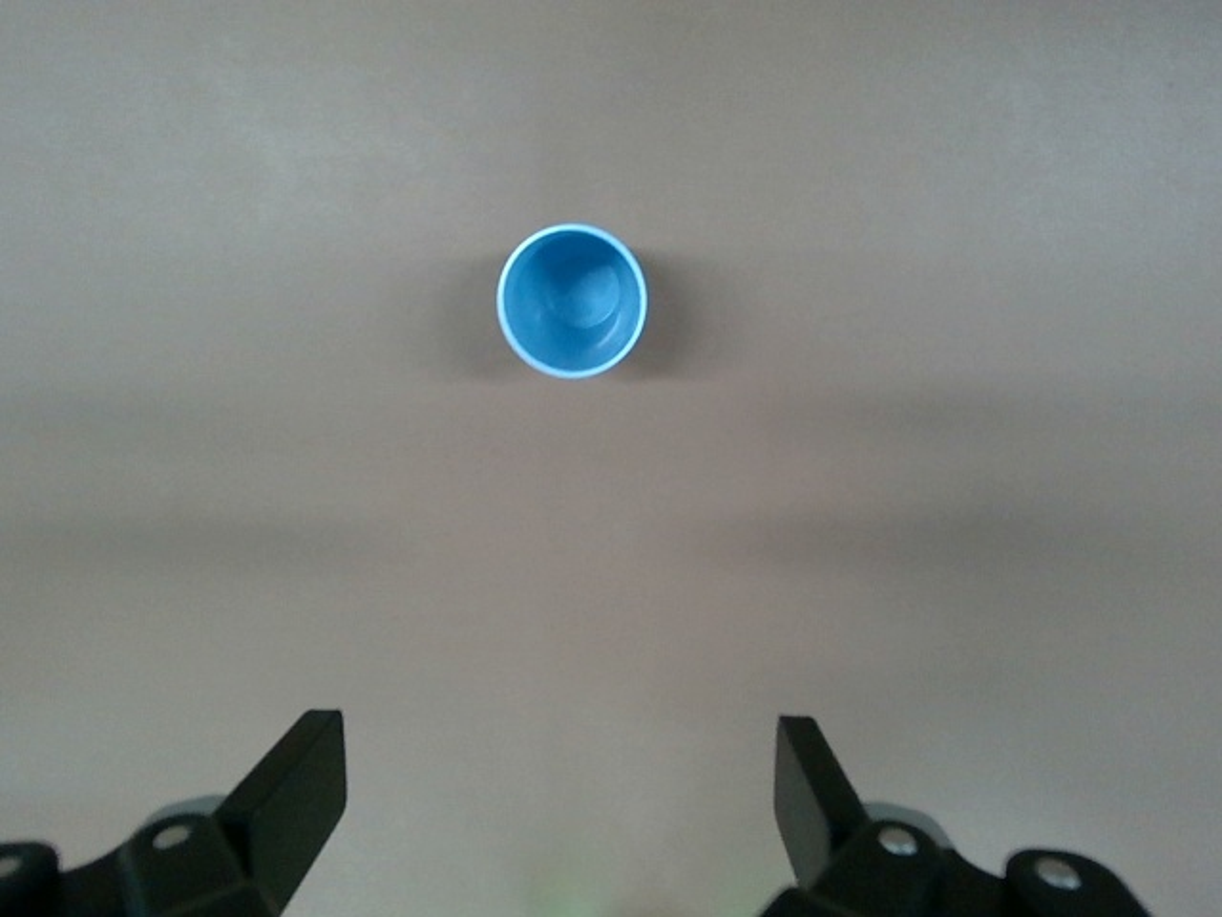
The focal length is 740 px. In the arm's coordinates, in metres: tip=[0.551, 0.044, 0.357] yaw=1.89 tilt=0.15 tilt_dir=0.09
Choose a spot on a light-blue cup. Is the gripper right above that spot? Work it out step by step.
Light-blue cup: at (569, 295)
Where the gripper would land: (611, 417)
Gap right in the picture ≈ -0.026 m
Gap up in the picture ≈ 0.081 m
Picture right, in the arm's axes = (cos(yaw), sin(yaw)) = (cos(1.89), sin(1.89)) = (-0.314, 0.949)
Picture up, in the arm's axes = (-sin(yaw), cos(yaw)) = (-0.949, -0.314)
Move = gap right × picture right + gap up × picture up = -0.026 × (-0.314, 0.949) + 0.081 × (-0.949, -0.314) = (-0.069, -0.050) m
New position = tip + move = (0.551, 0.044) + (-0.069, -0.050) = (0.482, -0.006) m
Distance to move = √((-0.069)² + (-0.050)²) = 0.085 m
Lined up (within 0.02 m)? 0.085 ≥ 0.02, so no
